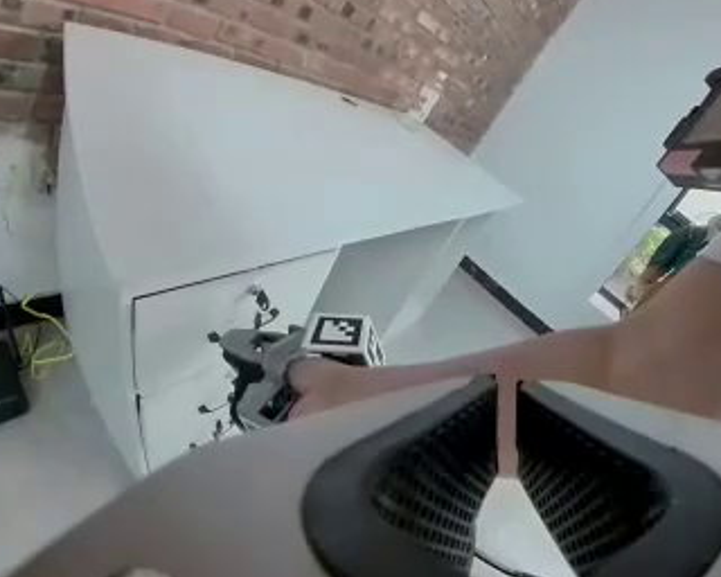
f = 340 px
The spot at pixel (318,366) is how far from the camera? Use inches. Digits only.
14.1
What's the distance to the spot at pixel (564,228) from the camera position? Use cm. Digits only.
179.6
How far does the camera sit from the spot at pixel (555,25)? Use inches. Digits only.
55.5
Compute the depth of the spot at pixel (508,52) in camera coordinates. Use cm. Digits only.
140.3
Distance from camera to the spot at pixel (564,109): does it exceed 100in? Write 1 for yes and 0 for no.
0
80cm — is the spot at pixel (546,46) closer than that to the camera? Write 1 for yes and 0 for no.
0
